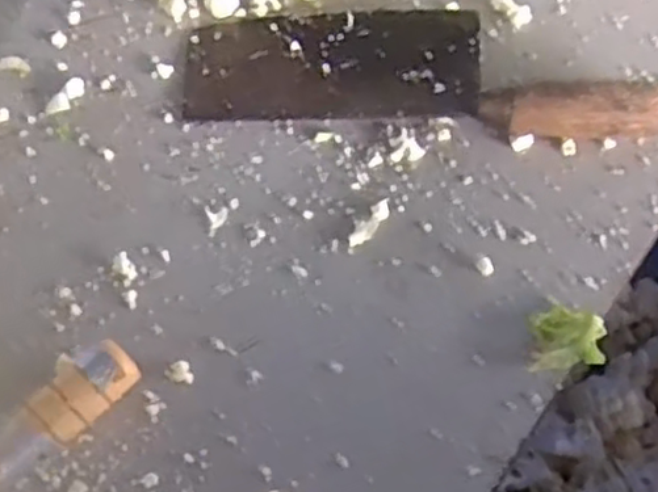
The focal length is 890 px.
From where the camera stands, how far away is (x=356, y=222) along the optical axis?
0.48 m

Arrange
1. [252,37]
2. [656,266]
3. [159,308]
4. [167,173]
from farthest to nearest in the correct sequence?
[656,266] > [252,37] > [167,173] > [159,308]

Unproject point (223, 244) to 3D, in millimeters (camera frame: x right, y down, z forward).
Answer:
(-55, -1, 470)

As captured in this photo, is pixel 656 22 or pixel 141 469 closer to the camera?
pixel 141 469

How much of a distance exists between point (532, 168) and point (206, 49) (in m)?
0.20

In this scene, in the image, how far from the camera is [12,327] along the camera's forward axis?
0.44 m

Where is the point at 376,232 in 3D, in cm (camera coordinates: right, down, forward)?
(2.5, -0.7, 47.5)

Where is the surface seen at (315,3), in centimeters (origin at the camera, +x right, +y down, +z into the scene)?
(-0.8, -15.1, 56.6)

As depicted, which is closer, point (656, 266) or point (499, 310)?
point (499, 310)

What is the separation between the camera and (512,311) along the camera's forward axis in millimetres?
451

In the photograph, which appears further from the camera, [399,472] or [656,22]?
[656,22]

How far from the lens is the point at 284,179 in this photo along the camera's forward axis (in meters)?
0.49

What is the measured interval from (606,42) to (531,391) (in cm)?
24.2

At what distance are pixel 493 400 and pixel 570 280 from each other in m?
0.08

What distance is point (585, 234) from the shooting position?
476 millimetres

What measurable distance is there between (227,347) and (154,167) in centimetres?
12.2

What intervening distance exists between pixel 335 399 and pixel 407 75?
0.664 feet

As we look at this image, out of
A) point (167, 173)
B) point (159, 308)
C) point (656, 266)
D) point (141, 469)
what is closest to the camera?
point (141, 469)

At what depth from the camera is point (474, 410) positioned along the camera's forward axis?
1.380ft

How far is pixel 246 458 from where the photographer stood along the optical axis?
1.324 ft

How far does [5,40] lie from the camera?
1.787 feet

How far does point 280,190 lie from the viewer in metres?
0.49

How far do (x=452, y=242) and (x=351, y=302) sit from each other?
0.07m
